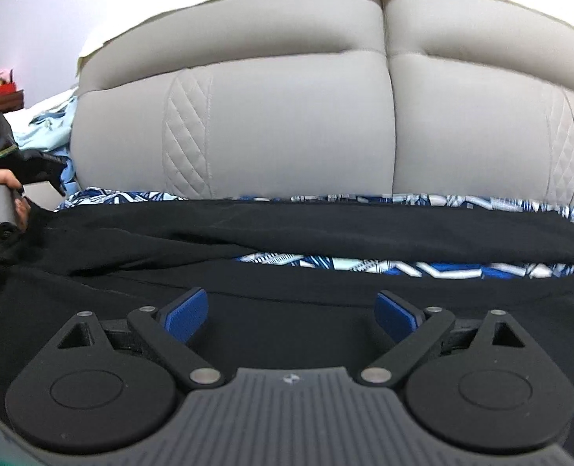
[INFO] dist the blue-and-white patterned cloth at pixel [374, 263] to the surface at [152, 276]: 0.190 m
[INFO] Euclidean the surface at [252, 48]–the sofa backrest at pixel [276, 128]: 0.157 m
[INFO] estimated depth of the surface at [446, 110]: 0.375 m
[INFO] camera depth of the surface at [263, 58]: 0.419 m
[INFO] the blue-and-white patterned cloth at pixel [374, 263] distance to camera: 0.238 m
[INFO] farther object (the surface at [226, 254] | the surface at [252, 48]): The surface at [252, 48]
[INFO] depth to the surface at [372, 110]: 0.400 m
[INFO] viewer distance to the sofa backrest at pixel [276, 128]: 0.412 m
